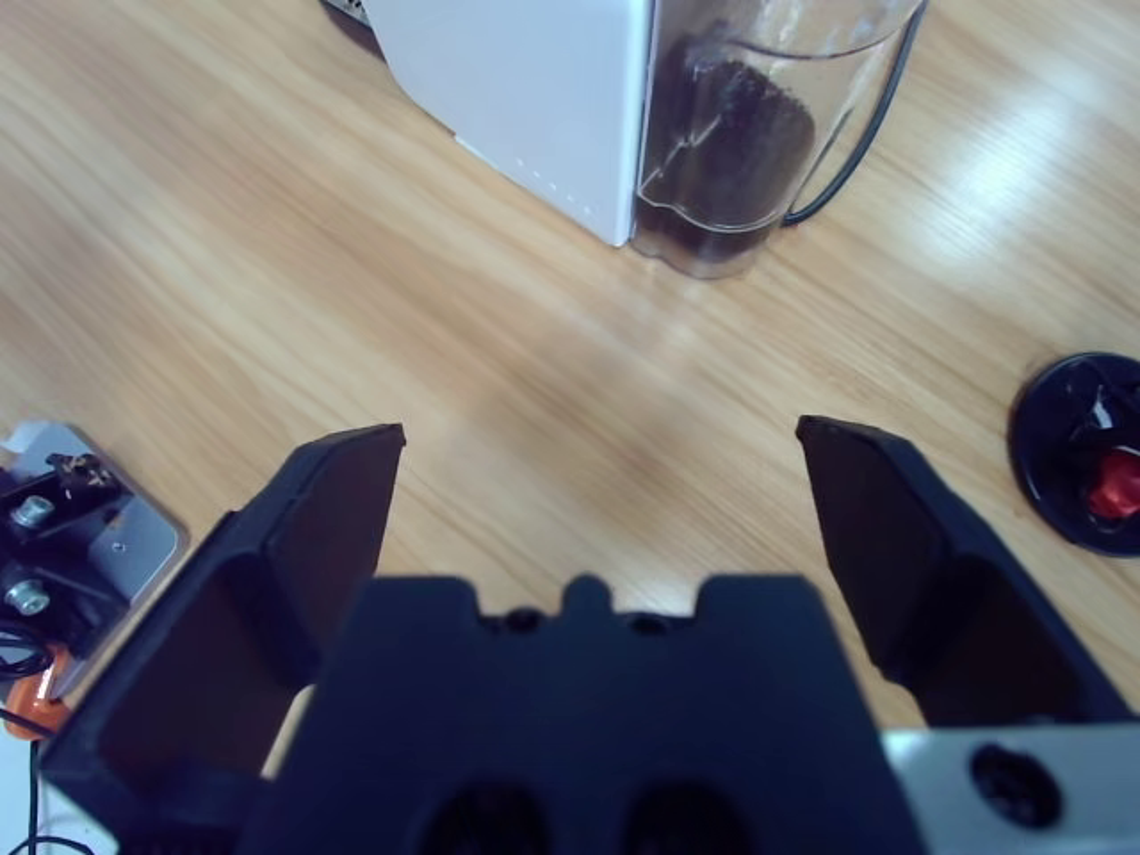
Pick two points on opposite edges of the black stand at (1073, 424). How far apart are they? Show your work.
Actual size ≈ 10.0 cm
Edges: (1073, 355), (1073, 542)
Size in pixels = 542 - 355 = 187 px
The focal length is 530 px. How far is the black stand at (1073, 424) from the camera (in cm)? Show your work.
Depth = focal length · actual size / size in pixels = 530 · 10.0 / 187 = 28.3 cm
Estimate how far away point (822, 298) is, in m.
0.298
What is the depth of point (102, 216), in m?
0.315
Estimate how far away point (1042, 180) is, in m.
0.308
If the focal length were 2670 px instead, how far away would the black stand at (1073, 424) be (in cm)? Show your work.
Depth = focal length · actual size / size in pixels = 2670 · 10.0 / 187 = 142.8 cm
